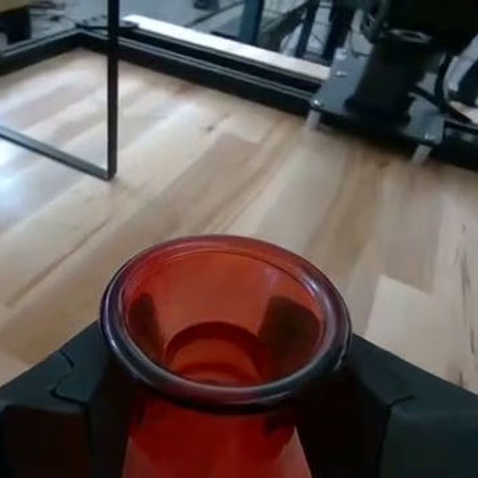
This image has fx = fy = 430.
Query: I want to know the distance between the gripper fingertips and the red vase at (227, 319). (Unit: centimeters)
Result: 1.4 cm
